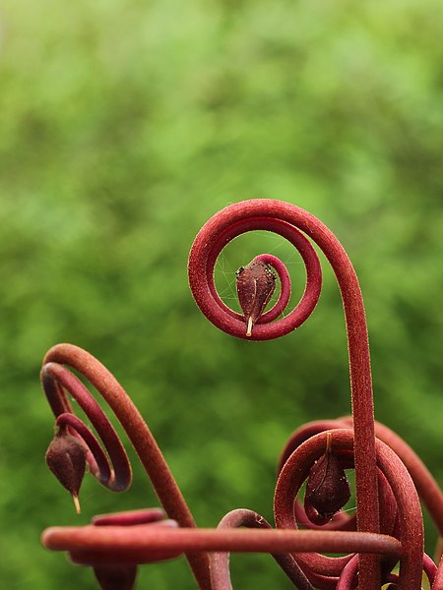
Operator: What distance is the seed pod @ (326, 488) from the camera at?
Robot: about 14.8cm
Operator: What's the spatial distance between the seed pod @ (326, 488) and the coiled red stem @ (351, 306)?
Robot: about 1.8cm
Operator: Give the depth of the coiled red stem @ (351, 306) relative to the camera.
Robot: about 14.4cm
